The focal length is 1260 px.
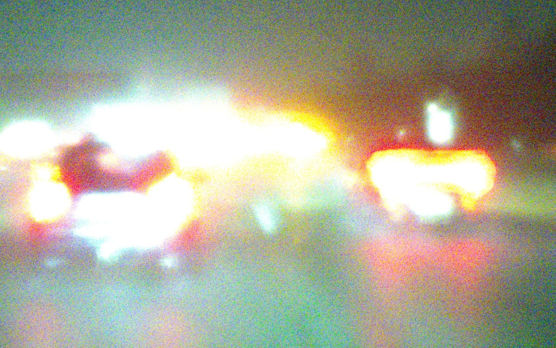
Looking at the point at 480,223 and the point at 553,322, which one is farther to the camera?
the point at 480,223

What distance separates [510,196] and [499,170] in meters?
0.40

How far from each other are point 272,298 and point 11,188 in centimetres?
259

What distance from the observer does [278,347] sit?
864 cm

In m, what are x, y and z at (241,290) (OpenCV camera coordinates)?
(-0.33, 1.06, 11.62)

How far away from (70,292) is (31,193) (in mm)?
964

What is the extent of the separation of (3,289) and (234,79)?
54.6 meters

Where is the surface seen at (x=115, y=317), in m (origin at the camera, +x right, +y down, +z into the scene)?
(-1.31, 1.15, 10.23)

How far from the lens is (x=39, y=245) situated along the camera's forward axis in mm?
11378

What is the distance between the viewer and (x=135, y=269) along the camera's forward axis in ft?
37.5

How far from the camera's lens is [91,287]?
37.8 ft

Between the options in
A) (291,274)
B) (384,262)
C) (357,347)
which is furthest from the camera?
(384,262)

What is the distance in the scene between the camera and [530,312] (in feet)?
34.0

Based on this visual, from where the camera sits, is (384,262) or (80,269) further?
(384,262)

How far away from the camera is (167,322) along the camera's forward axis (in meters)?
9.44

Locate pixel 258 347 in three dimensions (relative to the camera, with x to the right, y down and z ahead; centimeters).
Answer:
(-14, 119, 871)

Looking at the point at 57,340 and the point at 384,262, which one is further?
the point at 384,262

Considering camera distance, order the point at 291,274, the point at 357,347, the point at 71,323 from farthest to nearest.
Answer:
the point at 291,274
the point at 71,323
the point at 357,347

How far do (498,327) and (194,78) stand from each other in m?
56.3

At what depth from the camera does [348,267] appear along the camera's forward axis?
13743mm

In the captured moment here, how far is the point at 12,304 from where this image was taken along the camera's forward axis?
10.9 metres

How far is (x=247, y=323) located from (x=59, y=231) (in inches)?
94.3

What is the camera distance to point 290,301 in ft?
35.8
